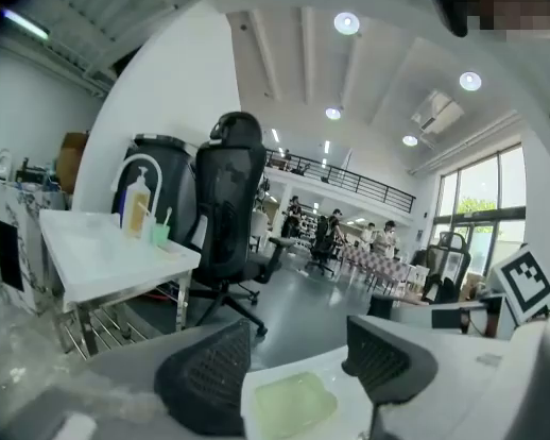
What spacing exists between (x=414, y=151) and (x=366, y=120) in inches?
92.78

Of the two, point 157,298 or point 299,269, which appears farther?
point 299,269

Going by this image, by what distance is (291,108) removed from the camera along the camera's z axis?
6.039 meters

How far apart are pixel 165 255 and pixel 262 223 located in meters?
1.261

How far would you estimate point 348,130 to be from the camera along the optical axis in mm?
5636

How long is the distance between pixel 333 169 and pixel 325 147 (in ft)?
3.285

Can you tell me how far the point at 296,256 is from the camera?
4.117m

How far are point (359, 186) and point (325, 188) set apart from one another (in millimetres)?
1358

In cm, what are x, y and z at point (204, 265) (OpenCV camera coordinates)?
(-33.8, 20.8, 71.6)

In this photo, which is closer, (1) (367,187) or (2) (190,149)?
(2) (190,149)

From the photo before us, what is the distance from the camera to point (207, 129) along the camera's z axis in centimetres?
245.2

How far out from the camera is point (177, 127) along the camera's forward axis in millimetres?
1814

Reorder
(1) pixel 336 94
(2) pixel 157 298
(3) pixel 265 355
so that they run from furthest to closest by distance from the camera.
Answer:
1. (1) pixel 336 94
2. (2) pixel 157 298
3. (3) pixel 265 355

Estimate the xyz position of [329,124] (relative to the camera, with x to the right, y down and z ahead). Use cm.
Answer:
(211.0, -391.3, 580.9)

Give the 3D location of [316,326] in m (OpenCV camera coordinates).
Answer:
(0.335, 0.892, 1.126)

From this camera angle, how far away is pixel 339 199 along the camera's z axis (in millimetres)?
5830

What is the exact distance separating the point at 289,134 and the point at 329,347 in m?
7.203

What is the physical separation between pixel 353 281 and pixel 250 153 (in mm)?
3435

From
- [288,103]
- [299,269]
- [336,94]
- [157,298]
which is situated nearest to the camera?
[157,298]

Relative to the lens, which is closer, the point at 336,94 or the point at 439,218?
the point at 439,218

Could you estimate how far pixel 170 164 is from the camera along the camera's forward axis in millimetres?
902

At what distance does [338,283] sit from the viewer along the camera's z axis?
2608 mm

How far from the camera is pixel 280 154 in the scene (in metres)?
6.700
